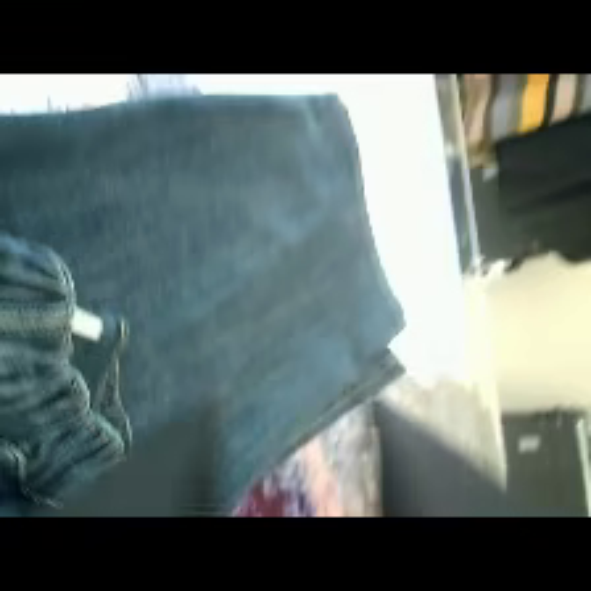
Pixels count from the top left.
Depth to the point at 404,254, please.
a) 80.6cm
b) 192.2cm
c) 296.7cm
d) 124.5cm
a) 80.6cm
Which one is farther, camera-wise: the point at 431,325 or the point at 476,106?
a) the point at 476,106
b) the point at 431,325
a) the point at 476,106
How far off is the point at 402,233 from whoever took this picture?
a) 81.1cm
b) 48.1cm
a) 81.1cm
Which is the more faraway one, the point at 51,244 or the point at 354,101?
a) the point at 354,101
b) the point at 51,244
a) the point at 354,101
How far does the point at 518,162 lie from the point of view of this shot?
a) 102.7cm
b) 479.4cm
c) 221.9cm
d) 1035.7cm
a) 102.7cm
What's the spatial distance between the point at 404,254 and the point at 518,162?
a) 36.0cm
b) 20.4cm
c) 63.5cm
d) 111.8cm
a) 36.0cm
